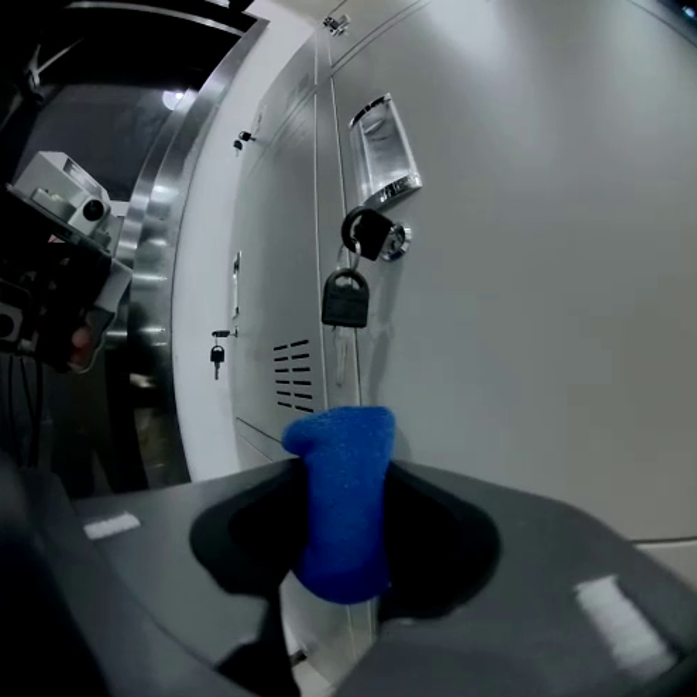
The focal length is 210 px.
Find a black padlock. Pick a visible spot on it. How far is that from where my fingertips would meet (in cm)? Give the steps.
Where the fingertips would meet: at (329, 457), depth ≈ 10.7 cm
Black padlock: at (346, 299), depth ≈ 9.2 cm
Forward = object depth − fingertip depth = 9.2 − 10.7 = -1.5 cm
Right of the fingertips ≈ 0.9 cm
Down from the fingertips ≈ -7.8 cm
Straight-line distance = √(forward² + right² + down²) = √((-1.5)² + 0.9² + (-7.8)²) = 8.0 cm
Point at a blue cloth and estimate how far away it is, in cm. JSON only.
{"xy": [343, 501], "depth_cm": 7.5}
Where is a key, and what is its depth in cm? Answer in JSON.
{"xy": [216, 353], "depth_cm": 30.3}
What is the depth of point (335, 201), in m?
0.141
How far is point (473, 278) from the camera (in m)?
0.079
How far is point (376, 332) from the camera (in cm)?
11.9
